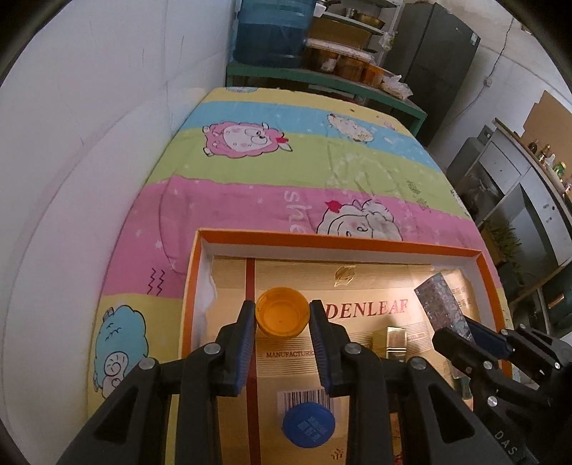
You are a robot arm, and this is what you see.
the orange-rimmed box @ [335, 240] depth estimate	154 mm
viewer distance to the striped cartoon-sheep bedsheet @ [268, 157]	249 mm
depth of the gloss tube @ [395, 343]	122 mm
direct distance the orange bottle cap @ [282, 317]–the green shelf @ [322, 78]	800 mm
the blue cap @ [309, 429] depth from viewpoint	92 mm
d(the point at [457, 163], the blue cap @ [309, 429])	1843 mm
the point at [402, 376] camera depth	64 mm
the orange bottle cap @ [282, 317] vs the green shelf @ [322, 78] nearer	the orange bottle cap
